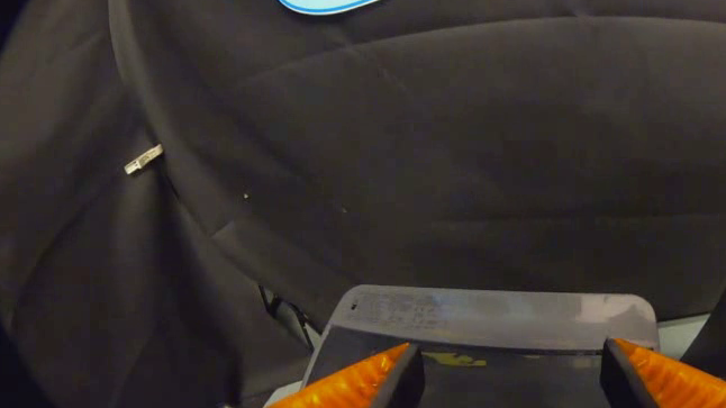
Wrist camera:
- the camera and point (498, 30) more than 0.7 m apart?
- no
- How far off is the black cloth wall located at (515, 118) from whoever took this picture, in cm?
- Its depth is about 47.9 cm.
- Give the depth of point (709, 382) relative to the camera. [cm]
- Estimated at 6.2 cm.
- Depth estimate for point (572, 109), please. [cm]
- About 42.8 cm.
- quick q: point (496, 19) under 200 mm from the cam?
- no
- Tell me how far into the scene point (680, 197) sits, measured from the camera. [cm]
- Depth: 42.0 cm.
